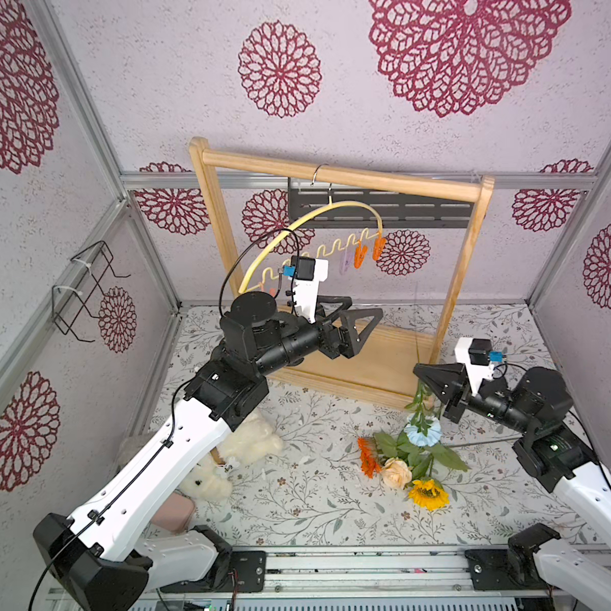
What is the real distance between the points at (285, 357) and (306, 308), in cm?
7.7
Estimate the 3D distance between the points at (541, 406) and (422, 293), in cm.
78.7
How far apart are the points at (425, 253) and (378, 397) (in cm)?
47.9
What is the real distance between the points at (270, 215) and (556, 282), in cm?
88.8
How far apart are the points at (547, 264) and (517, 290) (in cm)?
12.3
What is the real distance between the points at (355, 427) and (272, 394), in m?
0.243
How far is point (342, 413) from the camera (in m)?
0.991
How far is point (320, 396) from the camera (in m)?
1.018
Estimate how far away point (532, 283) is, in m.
1.240
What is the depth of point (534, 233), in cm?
109.7
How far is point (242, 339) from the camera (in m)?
0.451
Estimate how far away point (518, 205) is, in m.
1.029
